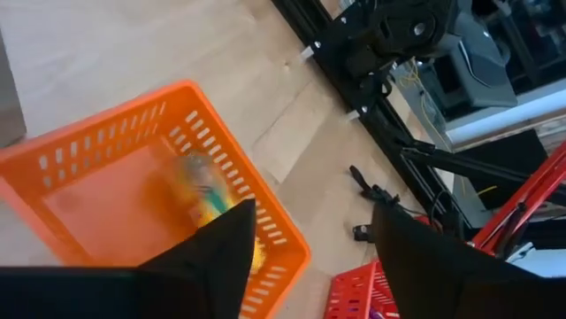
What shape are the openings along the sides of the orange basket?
Narrow, elongated slots
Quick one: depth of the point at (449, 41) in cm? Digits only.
33.4
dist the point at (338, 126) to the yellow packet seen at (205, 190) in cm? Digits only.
30.4
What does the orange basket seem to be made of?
Plastic
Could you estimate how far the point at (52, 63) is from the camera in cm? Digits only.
21.3
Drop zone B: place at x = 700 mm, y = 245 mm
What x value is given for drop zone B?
700 mm
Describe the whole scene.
An orange slotted basket sits on a pale wooden surface, with a blurry, colourful item inside it. To the right are a black metal bar, cables and dark equipment, along with part of a red basket. Dark gripper fingers show at the bottom edge of the view.
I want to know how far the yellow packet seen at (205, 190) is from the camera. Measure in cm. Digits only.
22.5
